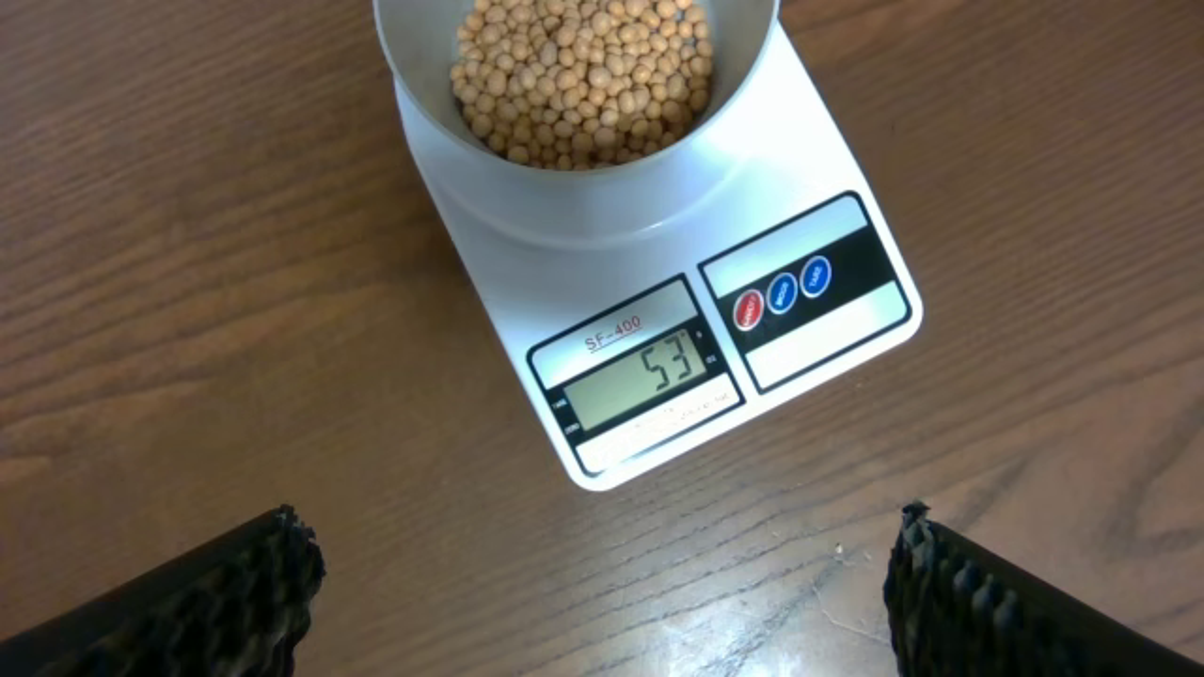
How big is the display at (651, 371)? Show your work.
Physical size ≈ 5.1 cm
Opposite edges: (574, 408), (696, 350)
Apparent size = √((696 − 574)² + (408 − 350)²) = 135 px
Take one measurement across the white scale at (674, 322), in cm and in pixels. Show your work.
Physical size ≈ 14.9 cm
Opposite edges: (483, 298), (835, 129)
Apparent size = √((835 − 483)² + (298 − 129)²) = 390 px
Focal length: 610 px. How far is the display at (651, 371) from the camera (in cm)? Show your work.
Depth = focal length × physical size ÷ apparent size = 610 × 5.1 ÷ 135 = 23.0 cm
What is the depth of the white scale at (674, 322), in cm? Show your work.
Depth = focal length × physical size ÷ apparent size = 610 × 14.9 ÷ 390 = 23.3 cm
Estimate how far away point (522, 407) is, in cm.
24.9
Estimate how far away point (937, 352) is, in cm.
24.6
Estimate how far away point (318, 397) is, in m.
0.252
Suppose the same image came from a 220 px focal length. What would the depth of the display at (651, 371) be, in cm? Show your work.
Depth = focal length × physical size ÷ apparent size = 220 × 5.1 ÷ 135 = 8.3 cm
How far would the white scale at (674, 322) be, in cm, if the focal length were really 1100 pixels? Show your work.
Depth = focal length × physical size ÷ apparent size = 1100 × 14.9 ÷ 390 = 42.0 cm
